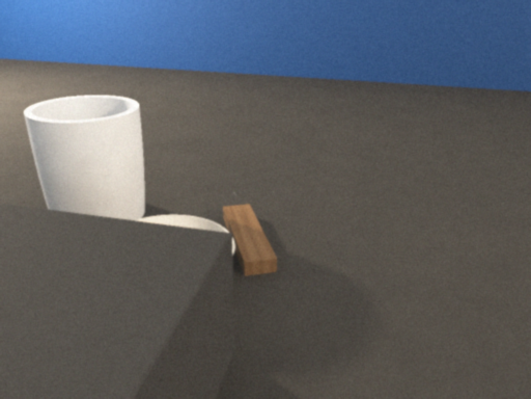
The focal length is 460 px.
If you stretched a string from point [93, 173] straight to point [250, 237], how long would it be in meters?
0.121 m.
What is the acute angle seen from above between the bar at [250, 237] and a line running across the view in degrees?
76°.
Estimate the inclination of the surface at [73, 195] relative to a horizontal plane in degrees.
87°.
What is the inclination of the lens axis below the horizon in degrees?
25°.
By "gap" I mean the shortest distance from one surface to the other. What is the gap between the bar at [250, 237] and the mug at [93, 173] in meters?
0.066 m.
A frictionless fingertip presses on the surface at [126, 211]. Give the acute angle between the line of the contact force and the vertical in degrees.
85°.
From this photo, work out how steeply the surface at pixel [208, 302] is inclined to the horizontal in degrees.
90°.
